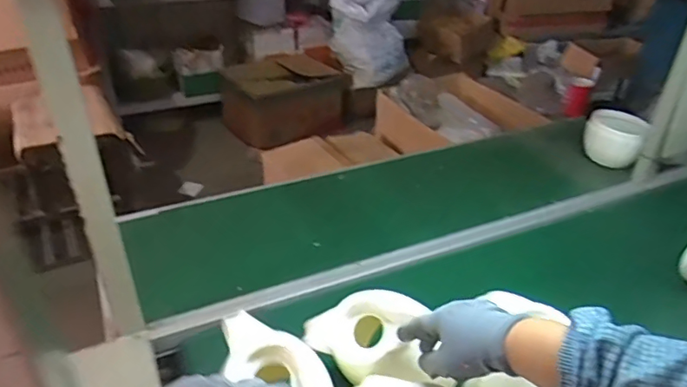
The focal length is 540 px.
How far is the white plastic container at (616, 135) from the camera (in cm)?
141.6
